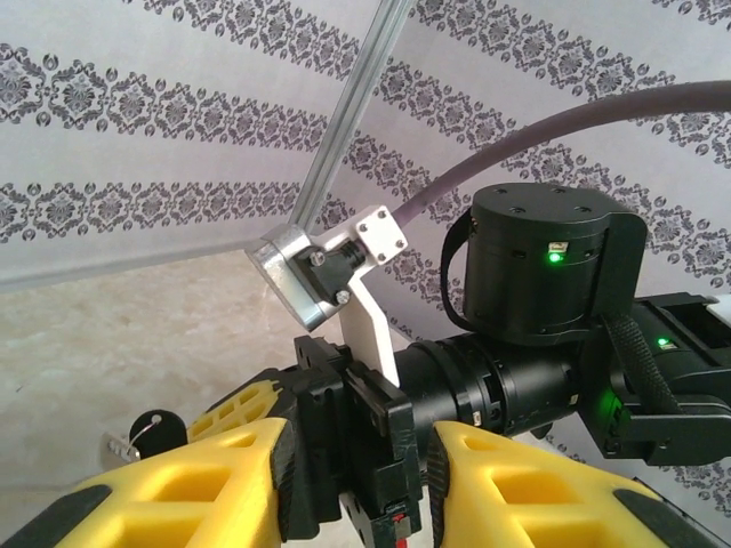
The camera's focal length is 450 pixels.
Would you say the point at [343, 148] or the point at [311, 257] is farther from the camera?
The point at [343, 148], I'd say.
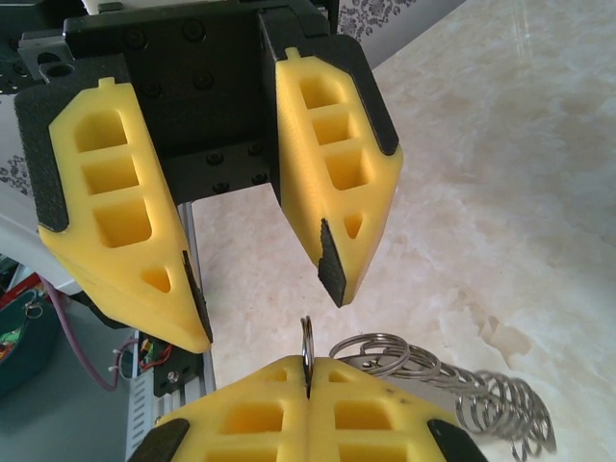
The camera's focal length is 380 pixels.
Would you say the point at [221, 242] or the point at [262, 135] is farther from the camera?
The point at [221, 242], I'd say.
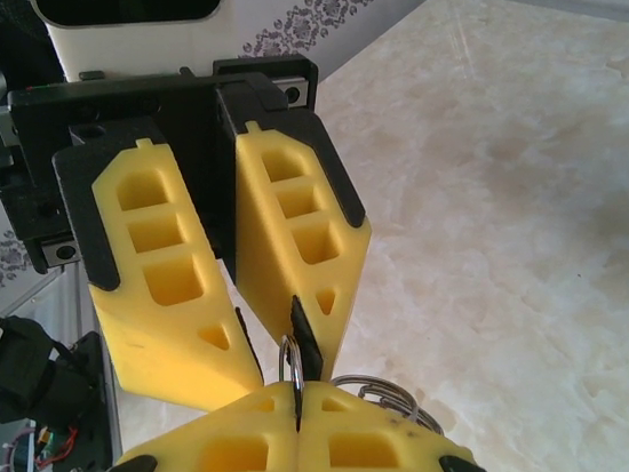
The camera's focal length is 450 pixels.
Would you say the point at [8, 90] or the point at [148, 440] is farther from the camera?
The point at [148, 440], I'd say.
